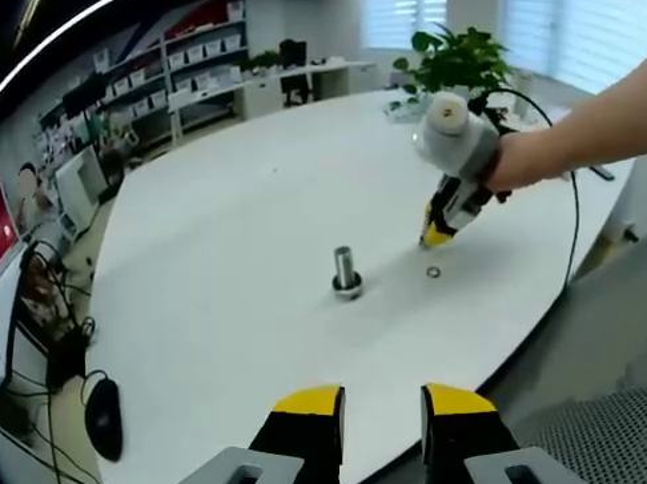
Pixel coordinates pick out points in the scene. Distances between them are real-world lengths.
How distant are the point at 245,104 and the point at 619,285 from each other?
10.380 ft

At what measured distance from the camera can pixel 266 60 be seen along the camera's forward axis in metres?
2.830

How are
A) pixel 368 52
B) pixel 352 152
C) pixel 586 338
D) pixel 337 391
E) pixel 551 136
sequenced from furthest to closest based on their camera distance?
pixel 368 52, pixel 352 152, pixel 586 338, pixel 551 136, pixel 337 391

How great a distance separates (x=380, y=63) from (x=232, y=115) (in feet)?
8.523

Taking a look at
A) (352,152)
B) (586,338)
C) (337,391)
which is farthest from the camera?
(352,152)

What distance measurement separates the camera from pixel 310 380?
0.267 meters

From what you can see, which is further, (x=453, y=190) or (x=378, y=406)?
(x=453, y=190)

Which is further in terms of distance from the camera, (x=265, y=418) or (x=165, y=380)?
(x=165, y=380)

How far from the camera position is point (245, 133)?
0.952 meters

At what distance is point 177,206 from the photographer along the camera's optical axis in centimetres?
60.5

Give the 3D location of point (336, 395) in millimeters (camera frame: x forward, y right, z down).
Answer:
(93, 3, 56)

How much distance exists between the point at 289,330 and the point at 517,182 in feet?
0.984

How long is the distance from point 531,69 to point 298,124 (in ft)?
7.122

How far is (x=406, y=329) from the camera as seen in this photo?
0.968 feet

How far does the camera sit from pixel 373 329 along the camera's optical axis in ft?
0.993

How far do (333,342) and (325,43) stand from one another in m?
5.163

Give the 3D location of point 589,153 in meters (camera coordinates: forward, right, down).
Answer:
(0.162, 0.235, -0.090)

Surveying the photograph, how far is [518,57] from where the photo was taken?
161.6cm

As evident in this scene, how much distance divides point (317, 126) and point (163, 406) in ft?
2.819

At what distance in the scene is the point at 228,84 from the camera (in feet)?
8.894

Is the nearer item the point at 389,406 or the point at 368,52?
the point at 389,406

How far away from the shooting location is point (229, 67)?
4148 mm

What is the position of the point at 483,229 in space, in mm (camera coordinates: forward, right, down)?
(403, 257, -24)
